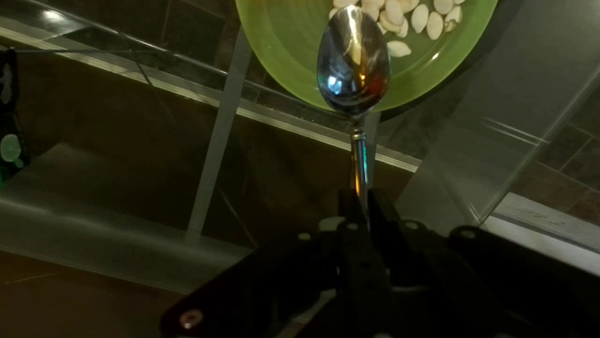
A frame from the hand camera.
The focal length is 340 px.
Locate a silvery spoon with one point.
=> (353, 61)
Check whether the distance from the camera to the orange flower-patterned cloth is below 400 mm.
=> Orange flower-patterned cloth not found
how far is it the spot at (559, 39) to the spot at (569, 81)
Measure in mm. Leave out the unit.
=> 40
